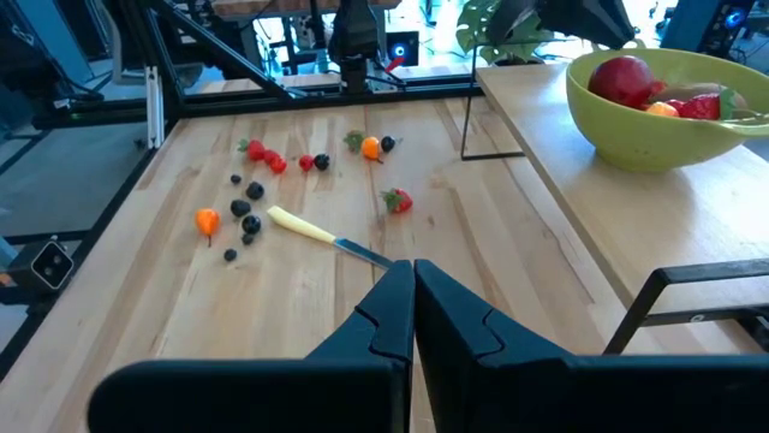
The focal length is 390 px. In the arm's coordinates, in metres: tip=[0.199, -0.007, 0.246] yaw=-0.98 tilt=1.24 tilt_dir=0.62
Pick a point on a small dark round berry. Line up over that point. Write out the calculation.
Small dark round berry: at (252, 223)
Where the gripper would land: below the image
Error right in the image ≈ -0.194 m
Error up in the image ≈ 0.307 m
Image right, in the arm's axes = (cos(yaw), sin(yaw)) = (cos(-0.98), sin(-0.98)) = (0.557, -0.830)
Image up, in the arm's axes = (-sin(yaw), cos(yaw)) = (0.830, 0.557)
Move = error right × image right + error up × image up = -0.194 × (0.557, -0.830) + 0.307 × (0.830, 0.557) = (0.147, 0.332) m
Goal = tip + move = (0.199, -0.007) + (0.147, 0.332) = (0.346, 0.325) m
Length of the move = √(0.147² + 0.332²) = 0.363 m
Lined up already (within 0.02 m)? 0.363 ≥ 0.02, so no
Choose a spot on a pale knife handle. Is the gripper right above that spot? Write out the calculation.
Pale knife handle: at (281, 217)
Where the gripper would land: below the image
Error right in the image ≈ -0.161 m
Error up in the image ≈ 0.325 m
Image right, in the arm's axes = (cos(yaw), sin(yaw)) = (cos(-0.98), sin(-0.98)) = (0.557, -0.830)
Image up, in the arm's axes = (-sin(yaw), cos(yaw)) = (0.830, 0.557)
Move = error right × image right + error up × image up = -0.161 × (0.557, -0.830) + 0.325 × (0.830, 0.557) = (0.180, 0.315) m
Goal = tip + move = (0.199, -0.007) + (0.180, 0.315) = (0.379, 0.308) m
Length of the move = √(0.180² + 0.315²) = 0.363 m
Lined up (within 0.02 m)? 0.363 ≥ 0.02, so no
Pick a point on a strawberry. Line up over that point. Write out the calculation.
Strawberry: at (399, 202)
Where the gripper would land: below the image
Error right in the image ≈ -0.004 m
Error up in the image ≈ 0.336 m
Image right, in the arm's axes = (cos(yaw), sin(yaw)) = (cos(-0.98), sin(-0.98)) = (0.557, -0.830)
Image up, in the arm's axes = (-sin(yaw), cos(yaw)) = (0.830, 0.557)
Move = error right × image right + error up × image up = -0.004 × (0.557, -0.830) + 0.336 × (0.830, 0.557) = (0.277, 0.190) m
Goal = tip + move = (0.199, -0.007) + (0.277, 0.190) = (0.476, 0.183) m
Length of the move = √(0.277² + 0.190²) = 0.336 m
Lined up already (within 0.02 m)? 0.336 ≥ 0.02, so no
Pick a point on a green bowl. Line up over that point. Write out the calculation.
Green bowl: at (644, 142)
Where the gripper would land: below the image
Error right in the image ≈ 0.177 m
Error up in the image ≈ 0.178 m
Image right, in the arm's axes = (cos(yaw), sin(yaw)) = (cos(-0.98), sin(-0.98)) = (0.557, -0.830)
Image up, in the arm's axes = (-sin(yaw), cos(yaw)) = (0.830, 0.557)
Move = error right × image right + error up × image up = 0.177 × (0.557, -0.830) + 0.178 × (0.830, 0.557) = (0.246, -0.048) m
Goal = tip + move = (0.199, -0.007) + (0.246, -0.048) = (0.445, -0.055) m
Length of the move = √(0.246² + (-0.048)²) = 0.251 m
Lined up already (within 0.02 m)? 0.251 ≥ 0.02, so no
